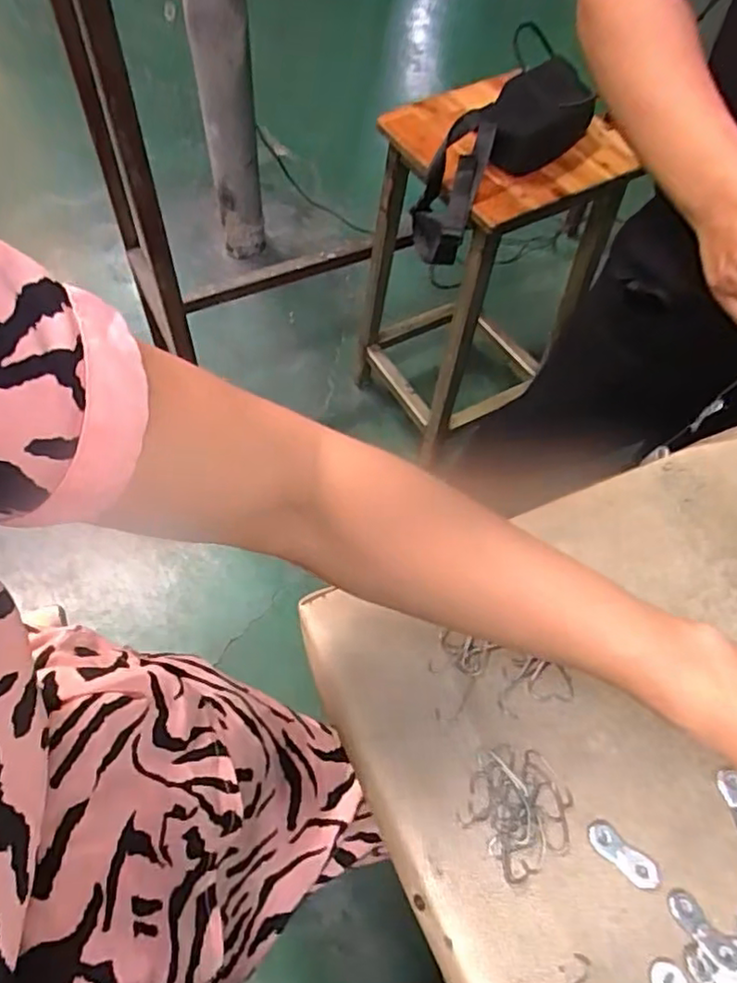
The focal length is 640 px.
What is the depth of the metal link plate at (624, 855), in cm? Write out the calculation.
Edge pixels: (589, 825), (659, 887)
True size: about 5.0 cm
Apparent size = sqrt((659 - 589)^2 + (887 - 825)^2) = 94 px
Distance = focal length * true size / apparent size = 640 * 5.0 / 94 = 34.0 cm
